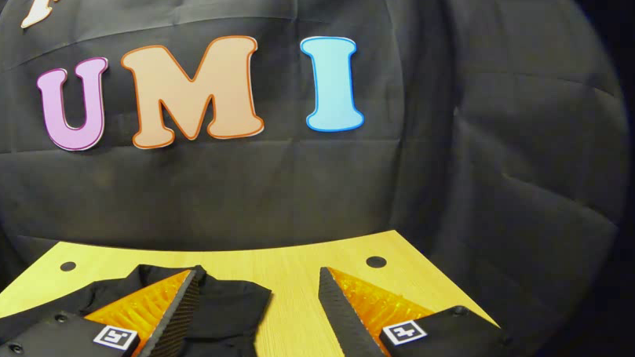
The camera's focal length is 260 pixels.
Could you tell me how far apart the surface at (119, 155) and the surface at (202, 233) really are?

13.6 inches

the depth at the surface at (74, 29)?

15.2 inches

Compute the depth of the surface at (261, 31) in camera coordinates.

22.7 inches

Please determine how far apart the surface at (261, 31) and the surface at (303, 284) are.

28.2 inches

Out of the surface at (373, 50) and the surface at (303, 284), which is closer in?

the surface at (303, 284)

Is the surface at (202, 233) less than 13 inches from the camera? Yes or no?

no

